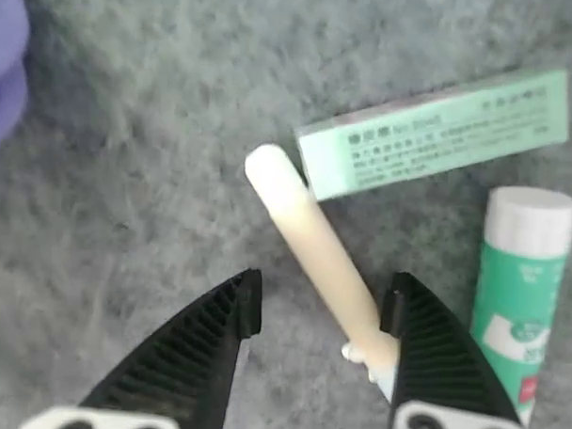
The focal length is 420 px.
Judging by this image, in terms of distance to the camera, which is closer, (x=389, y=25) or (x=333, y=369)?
(x=389, y=25)

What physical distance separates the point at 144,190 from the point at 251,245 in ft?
0.106

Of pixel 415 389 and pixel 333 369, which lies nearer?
pixel 415 389

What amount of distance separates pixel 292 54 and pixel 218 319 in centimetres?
6.9

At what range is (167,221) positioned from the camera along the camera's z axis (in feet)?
0.385

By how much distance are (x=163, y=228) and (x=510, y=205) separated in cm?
9.2

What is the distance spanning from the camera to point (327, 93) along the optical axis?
0.109m

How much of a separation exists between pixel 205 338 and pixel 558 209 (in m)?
0.090

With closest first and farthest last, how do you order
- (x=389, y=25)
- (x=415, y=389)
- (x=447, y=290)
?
(x=415, y=389)
(x=389, y=25)
(x=447, y=290)

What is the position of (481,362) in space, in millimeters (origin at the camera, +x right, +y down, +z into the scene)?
(41, 31, 89)

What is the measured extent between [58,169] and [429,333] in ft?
0.335

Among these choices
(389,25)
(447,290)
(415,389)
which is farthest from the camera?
(447,290)

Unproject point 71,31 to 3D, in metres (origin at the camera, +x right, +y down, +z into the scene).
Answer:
(-0.052, -0.044, 0.104)

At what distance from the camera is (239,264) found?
0.122 metres

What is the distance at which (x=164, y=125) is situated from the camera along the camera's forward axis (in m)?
0.110

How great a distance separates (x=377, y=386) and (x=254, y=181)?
7.7 cm

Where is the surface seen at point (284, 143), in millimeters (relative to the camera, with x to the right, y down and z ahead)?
(0, -19, 113)

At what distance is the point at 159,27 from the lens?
0.341ft

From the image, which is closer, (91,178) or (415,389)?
(415,389)

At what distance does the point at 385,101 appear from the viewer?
0.363ft

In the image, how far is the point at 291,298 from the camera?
4.94 inches

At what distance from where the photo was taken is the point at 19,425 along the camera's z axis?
0.135m

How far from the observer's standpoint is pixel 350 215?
11.9 centimetres
